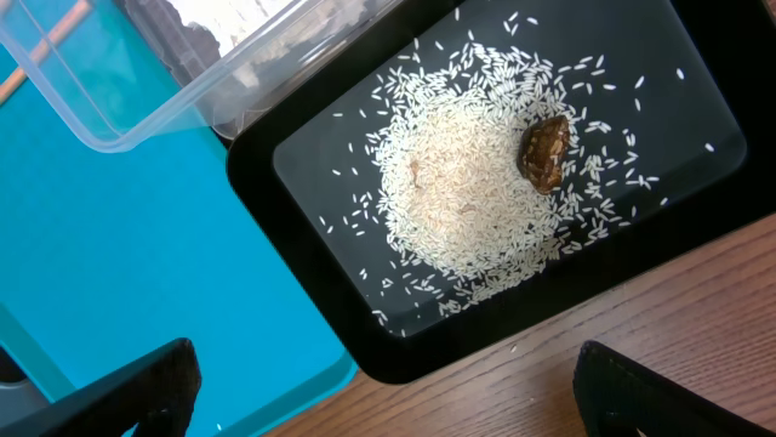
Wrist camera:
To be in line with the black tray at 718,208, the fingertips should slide 7.2 inches right.
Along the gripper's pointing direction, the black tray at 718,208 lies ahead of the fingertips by 5.0 inches.
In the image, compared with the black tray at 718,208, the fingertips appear lower.
